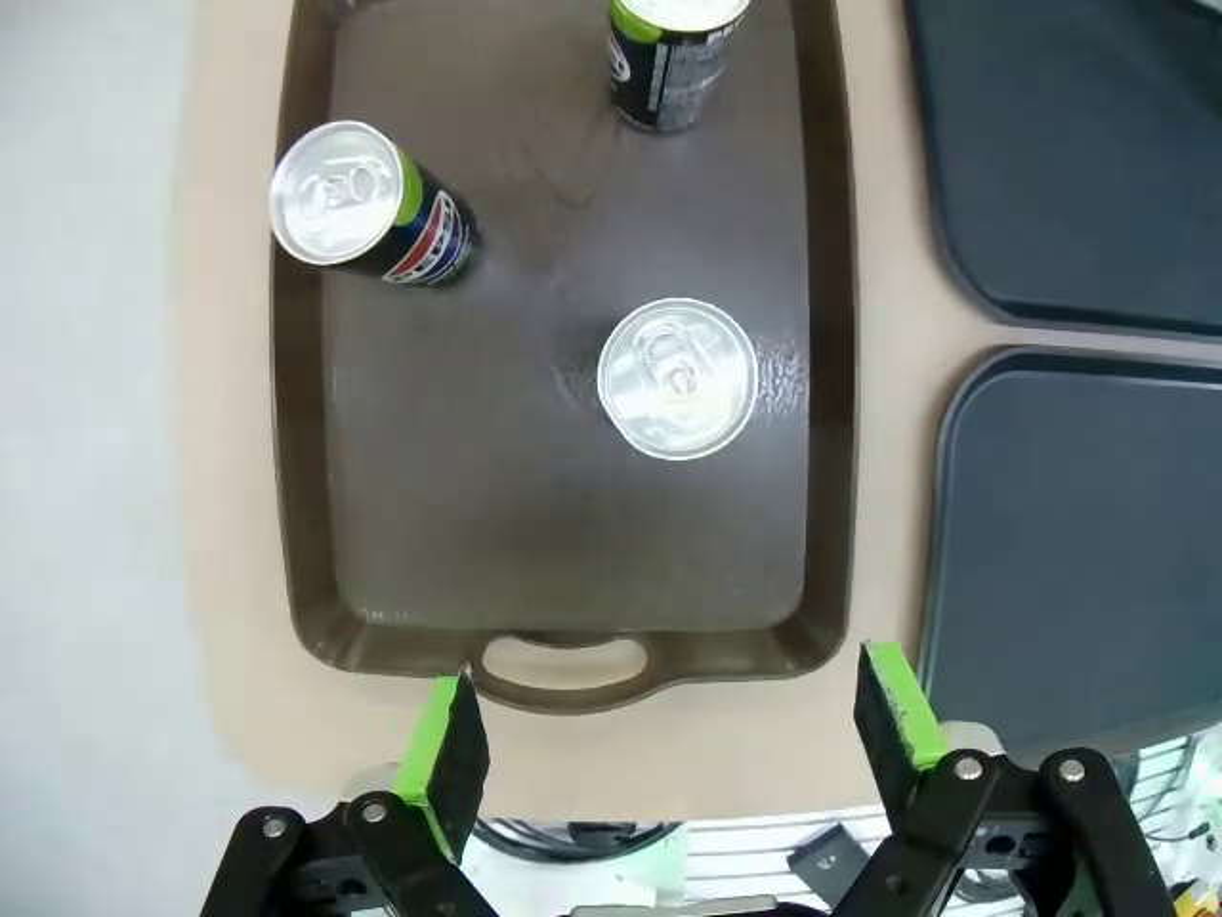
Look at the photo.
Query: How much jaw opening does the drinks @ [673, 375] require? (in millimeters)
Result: About 52 millimeters
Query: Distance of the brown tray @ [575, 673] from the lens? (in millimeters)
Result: About 352 millimeters
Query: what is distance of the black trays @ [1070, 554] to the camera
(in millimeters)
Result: About 351 millimeters
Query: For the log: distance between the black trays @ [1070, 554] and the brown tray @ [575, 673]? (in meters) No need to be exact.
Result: About 0.30 meters
